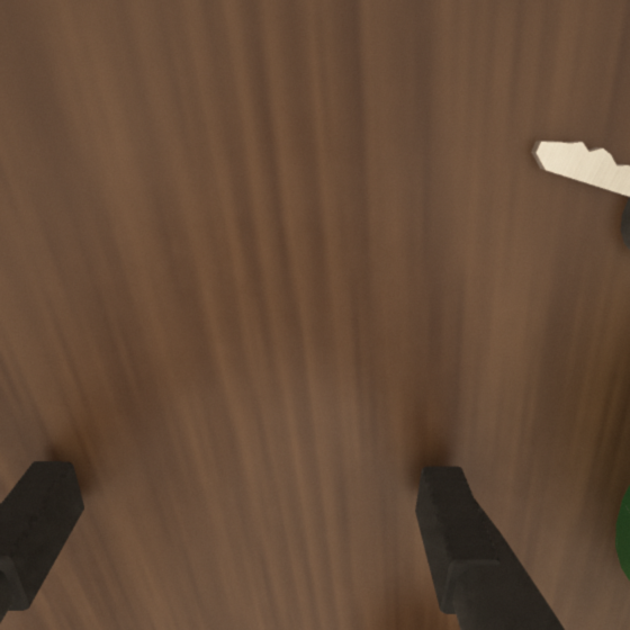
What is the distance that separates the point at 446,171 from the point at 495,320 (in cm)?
3.4

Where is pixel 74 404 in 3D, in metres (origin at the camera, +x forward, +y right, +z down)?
(0.104, -0.055, 0.020)

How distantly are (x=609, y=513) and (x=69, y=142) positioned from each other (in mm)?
153

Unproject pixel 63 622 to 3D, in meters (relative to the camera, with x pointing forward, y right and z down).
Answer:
(0.136, -0.075, 0.092)

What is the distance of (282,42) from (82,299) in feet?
0.203

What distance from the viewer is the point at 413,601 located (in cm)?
13.6

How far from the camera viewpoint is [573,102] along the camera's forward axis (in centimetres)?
8.0

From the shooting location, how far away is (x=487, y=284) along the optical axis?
94 mm

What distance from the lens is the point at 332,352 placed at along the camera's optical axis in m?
0.100

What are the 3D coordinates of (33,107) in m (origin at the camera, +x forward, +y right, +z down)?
(0.078, -0.048, -0.035)

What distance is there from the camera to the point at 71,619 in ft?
0.446

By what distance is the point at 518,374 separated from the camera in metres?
0.103

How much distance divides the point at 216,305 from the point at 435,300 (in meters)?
0.045

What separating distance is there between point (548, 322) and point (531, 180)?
3.1cm

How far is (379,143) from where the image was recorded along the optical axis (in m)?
0.082

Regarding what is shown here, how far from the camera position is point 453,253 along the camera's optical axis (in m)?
0.091

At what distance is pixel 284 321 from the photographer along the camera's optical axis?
0.096 metres
